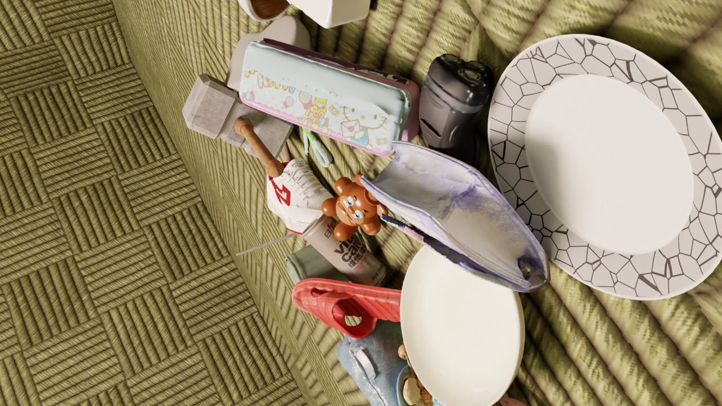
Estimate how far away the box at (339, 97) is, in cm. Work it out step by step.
Opposite edges: (241, 67), (418, 126)
Physical size across the line of sight ≈ 20.2 cm
Size in pixels = √((418 − 241)² + (126 − 67)²) = 187 px
Focal length ≈ 520 px
Depth = focal length × physical size ÷ size in pixels = 520 × 20.2 ÷ 187 = 56.2 cm
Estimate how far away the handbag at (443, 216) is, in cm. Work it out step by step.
Opposite edges: (362, 176), (543, 284)
Physical size across the line of sight ≈ 18.8 cm
Size in pixels = √((543 − 362)² + (284 − 176)²) = 211 px
Depth = focal length × physical size ÷ size in pixels = 520 × 18.8 ÷ 211 = 46.3 cm
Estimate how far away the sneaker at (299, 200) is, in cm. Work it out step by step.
Opposite edges: (269, 175), (309, 226)
Physical size across the line of sight ≈ 11.2 cm
Size in pixels = √((309 − 269)² + (226 − 175)²) = 65 px
Depth = focal length × physical size ÷ size in pixels = 520 × 11.2 ÷ 65 = 89.6 cm
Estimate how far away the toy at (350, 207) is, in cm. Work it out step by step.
Opposite edges: (336, 181), (376, 234)
Physical size across the line of sight ≈ 9.2 cm
Size in pixels = √((376 − 336)² + (234 − 181)²) = 66 px
Depth = focal length × physical size ÷ size in pixels = 520 × 9.2 ÷ 66 = 72.5 cm
